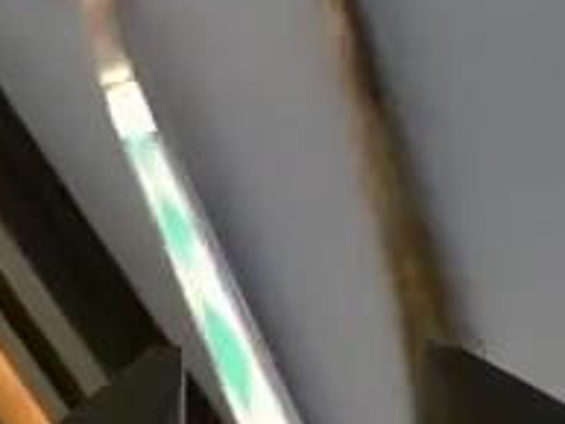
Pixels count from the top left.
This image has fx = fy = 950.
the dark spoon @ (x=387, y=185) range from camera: 151 millimetres
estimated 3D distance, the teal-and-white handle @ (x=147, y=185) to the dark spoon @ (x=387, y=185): 39 millimetres
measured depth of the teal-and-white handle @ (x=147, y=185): 157 millimetres
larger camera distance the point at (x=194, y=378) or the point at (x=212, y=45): the point at (x=194, y=378)
